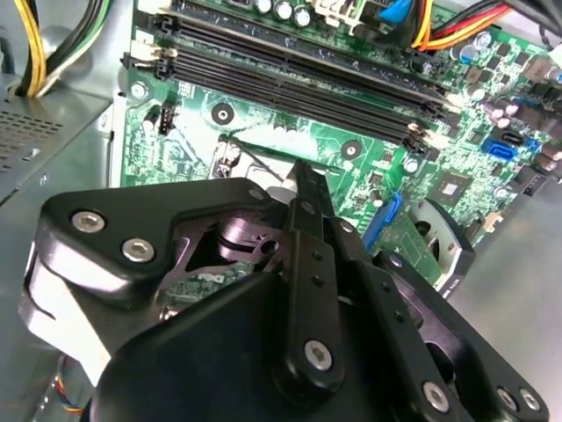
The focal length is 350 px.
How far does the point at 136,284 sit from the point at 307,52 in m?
0.118

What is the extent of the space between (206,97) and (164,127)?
0.089 feet

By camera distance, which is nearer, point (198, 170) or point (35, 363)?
point (35, 363)

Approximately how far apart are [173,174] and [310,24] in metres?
0.111

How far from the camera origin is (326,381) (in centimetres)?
6.1

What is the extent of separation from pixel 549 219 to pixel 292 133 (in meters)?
0.180

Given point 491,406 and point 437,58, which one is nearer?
point 491,406

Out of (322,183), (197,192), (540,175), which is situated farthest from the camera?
(540,175)

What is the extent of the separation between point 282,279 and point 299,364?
0.030 metres

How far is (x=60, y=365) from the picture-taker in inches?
7.58

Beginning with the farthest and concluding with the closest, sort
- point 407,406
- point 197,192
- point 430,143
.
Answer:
point 430,143 > point 197,192 > point 407,406

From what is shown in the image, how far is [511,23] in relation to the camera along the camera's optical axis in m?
0.171

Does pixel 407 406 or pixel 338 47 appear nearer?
pixel 407 406

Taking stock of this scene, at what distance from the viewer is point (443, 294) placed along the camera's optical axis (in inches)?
6.76

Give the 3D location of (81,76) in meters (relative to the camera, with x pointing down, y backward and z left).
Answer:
(-0.069, -0.180, 0.104)

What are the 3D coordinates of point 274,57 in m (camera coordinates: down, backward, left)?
(-0.072, -0.166, 0.003)

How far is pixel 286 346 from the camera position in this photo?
6.4 cm

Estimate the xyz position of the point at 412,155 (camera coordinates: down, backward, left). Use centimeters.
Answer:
(-3.1, -20.5, -7.8)

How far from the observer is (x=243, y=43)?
0.161m

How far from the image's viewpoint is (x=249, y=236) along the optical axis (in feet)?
0.376

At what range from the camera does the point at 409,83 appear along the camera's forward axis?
161 mm

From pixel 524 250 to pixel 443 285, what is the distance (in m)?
0.115

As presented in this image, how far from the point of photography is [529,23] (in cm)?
17.1
